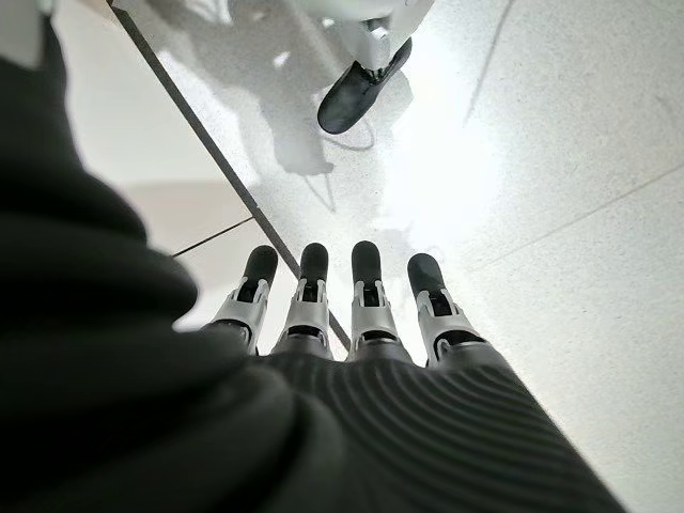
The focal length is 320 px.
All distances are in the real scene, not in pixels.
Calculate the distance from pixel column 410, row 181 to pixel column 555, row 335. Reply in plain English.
I get 37.6cm.
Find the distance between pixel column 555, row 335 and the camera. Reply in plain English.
Roughly 56.6cm.
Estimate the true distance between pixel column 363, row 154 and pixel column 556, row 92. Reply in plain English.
I'd say 29.5cm.
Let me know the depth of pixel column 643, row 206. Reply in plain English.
Maybe 49.5cm.
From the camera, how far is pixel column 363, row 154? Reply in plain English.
Around 54.2cm.
